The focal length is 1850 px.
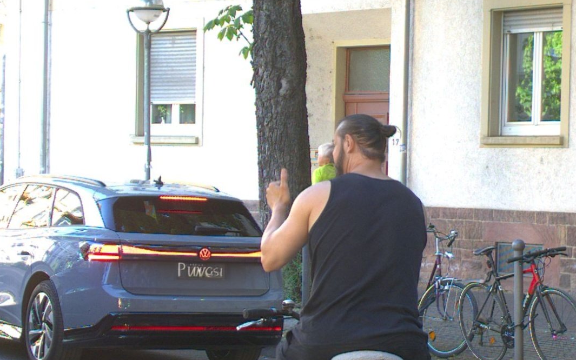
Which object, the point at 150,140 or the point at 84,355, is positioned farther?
the point at 150,140

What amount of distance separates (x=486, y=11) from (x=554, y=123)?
5.63ft

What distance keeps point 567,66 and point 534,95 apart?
335 centimetres

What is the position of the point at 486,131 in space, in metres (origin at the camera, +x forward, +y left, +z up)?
(22.78, -2.45, 0.60)

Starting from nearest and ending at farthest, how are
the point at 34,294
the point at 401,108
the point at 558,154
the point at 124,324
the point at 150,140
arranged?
1. the point at 124,324
2. the point at 34,294
3. the point at 558,154
4. the point at 401,108
5. the point at 150,140

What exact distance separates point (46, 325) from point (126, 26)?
1361 cm

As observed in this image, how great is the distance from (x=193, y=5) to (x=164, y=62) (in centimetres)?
334

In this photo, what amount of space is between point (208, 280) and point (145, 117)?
13724mm

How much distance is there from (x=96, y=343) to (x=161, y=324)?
516mm

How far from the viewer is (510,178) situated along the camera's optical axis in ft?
73.6

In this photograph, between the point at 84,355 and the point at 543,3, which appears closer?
the point at 84,355

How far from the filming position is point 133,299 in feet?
45.1

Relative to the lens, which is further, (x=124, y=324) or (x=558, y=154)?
(x=558, y=154)

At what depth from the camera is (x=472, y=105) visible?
2296cm

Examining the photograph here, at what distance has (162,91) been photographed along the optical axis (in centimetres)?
2376

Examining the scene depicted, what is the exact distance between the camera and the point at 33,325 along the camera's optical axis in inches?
589

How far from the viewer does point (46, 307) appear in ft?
48.5

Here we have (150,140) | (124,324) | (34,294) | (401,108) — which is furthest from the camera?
(150,140)

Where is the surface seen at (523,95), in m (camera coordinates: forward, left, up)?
(22.57, -2.87, 1.03)

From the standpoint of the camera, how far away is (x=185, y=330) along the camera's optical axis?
45.3 feet

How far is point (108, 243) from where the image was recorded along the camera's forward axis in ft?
45.6

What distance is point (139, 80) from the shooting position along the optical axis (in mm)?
27714

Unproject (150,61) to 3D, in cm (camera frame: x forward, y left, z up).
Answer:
(2752, 203, 173)
